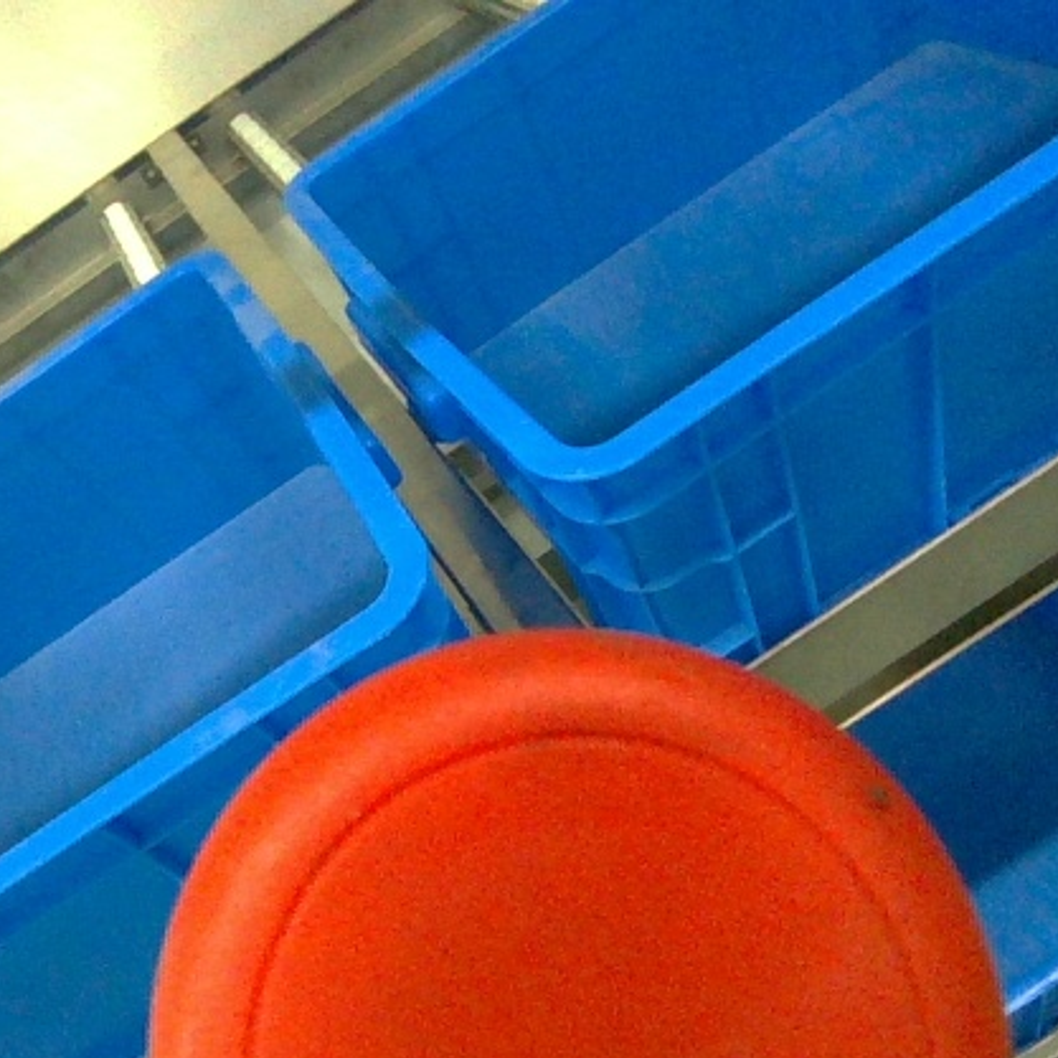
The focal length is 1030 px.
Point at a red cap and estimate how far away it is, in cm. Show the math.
Pixel: (569, 927)
Endpoints: (173, 924), (978, 924)
Apparent span = 978 - 173 = 805 px
Actual span ~ 6.4 cm
Distance = focal length * actual span / apparent span = 1030 * 6.4 / 805 = 8.2 cm
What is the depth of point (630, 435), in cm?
32.8
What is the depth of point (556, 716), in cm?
7.6
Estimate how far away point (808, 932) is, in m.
0.077
